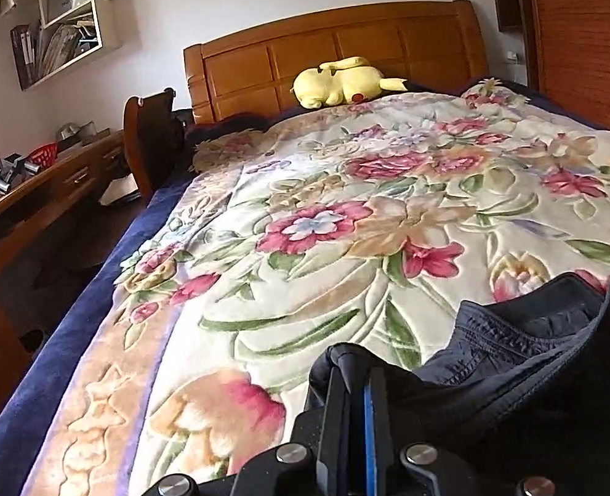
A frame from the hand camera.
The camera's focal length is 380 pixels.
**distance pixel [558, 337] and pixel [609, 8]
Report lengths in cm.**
124.4 centimetres

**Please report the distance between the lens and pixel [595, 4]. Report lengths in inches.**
31.9 inches

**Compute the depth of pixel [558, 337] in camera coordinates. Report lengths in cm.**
30.8 centimetres

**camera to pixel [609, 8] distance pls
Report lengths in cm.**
75.2 centimetres

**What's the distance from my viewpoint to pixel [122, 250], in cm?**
83.7 centimetres

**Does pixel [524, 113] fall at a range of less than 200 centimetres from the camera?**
yes

